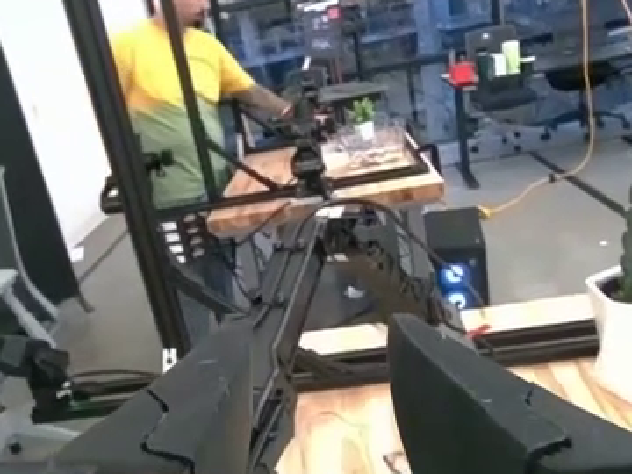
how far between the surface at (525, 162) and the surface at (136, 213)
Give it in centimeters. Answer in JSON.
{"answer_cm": 426}
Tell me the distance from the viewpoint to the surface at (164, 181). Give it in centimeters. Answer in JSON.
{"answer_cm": 213}
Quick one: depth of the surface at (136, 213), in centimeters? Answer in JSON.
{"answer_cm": 78}
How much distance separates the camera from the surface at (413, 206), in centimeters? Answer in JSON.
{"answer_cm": 191}
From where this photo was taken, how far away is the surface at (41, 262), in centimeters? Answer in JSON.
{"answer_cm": 323}
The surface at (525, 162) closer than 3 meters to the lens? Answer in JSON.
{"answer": false}
